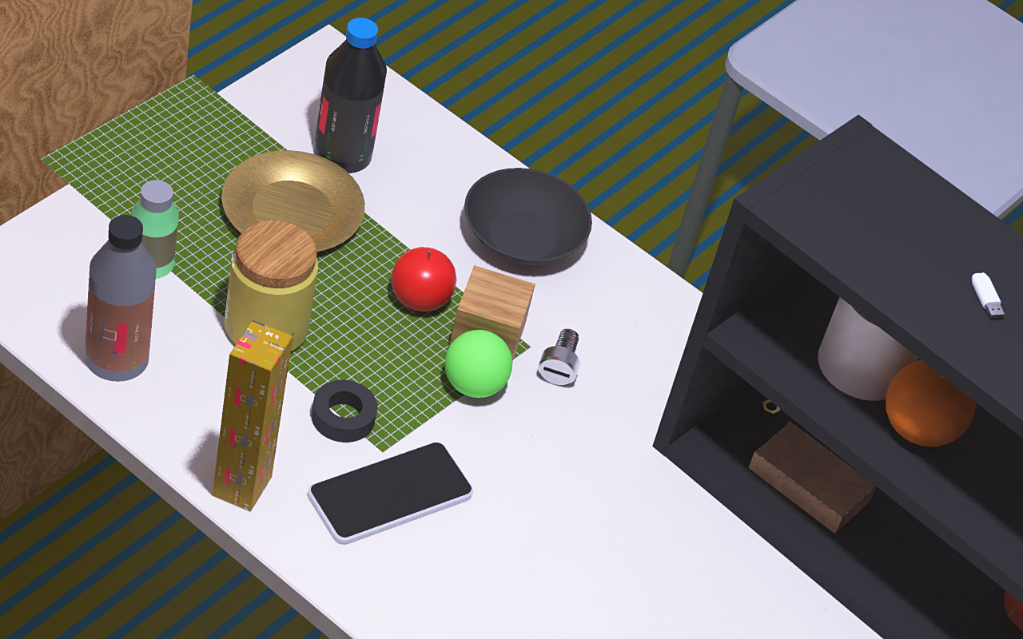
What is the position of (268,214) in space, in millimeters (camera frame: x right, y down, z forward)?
(-242, -104, 2410)

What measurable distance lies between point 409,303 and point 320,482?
229 millimetres

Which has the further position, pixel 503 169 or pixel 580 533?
pixel 503 169

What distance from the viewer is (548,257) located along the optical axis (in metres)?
2.43

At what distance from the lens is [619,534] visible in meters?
2.22

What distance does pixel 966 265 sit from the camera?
6.707ft

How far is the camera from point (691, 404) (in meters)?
2.25

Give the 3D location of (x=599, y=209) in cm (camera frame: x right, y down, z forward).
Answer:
(13.6, -16.9, 373.7)

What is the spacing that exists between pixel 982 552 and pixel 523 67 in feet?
6.60

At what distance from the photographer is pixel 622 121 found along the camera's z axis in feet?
12.73

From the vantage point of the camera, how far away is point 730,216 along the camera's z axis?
6.775 feet

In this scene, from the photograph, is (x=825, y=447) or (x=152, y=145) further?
(x=152, y=145)

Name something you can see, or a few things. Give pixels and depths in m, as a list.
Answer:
- nut [767, 411]: 2.317 m
- plate [295, 196]: 2.433 m

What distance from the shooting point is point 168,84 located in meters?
2.85

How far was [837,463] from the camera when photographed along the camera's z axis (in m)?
2.27

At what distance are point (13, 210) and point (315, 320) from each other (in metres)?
0.58

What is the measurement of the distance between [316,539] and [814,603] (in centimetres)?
45.5
